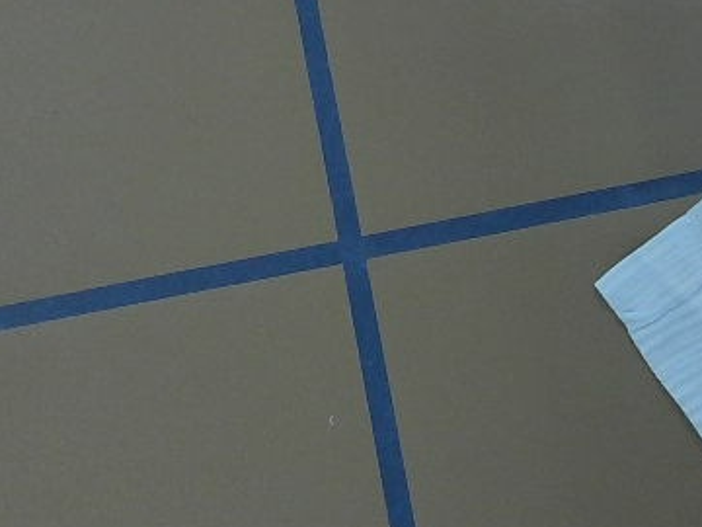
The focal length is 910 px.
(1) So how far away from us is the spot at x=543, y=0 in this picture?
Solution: From where the picture was taken, the spot at x=543, y=0 is about 0.386 meters away.
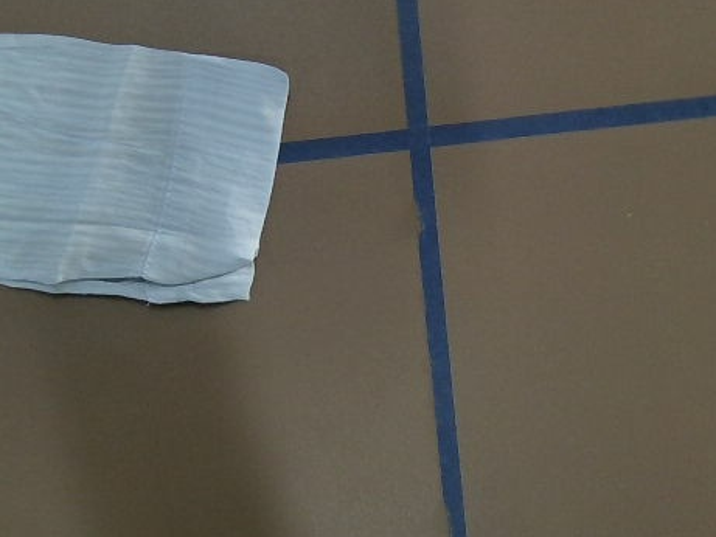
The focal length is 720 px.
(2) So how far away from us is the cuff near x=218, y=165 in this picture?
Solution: From where the picture was taken, the cuff near x=218, y=165 is about 0.343 meters away.
